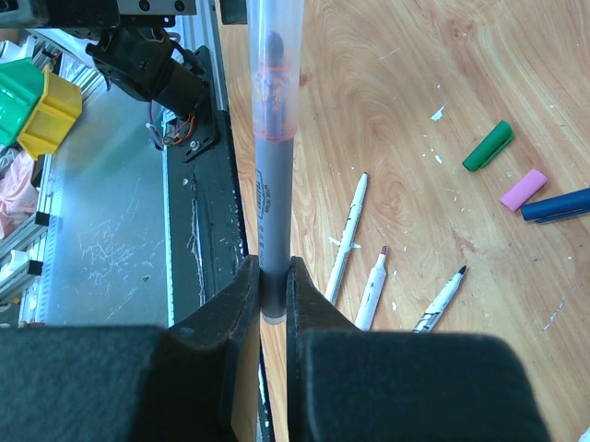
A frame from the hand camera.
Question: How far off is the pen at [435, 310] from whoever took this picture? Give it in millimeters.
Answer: 255

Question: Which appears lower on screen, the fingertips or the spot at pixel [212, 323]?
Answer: the spot at pixel [212, 323]

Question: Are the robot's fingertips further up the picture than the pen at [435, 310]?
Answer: yes

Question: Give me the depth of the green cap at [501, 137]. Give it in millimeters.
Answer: 262

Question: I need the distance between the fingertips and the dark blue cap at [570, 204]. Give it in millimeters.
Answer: 199

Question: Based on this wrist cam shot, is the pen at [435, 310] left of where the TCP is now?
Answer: no

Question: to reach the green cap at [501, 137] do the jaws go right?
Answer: yes

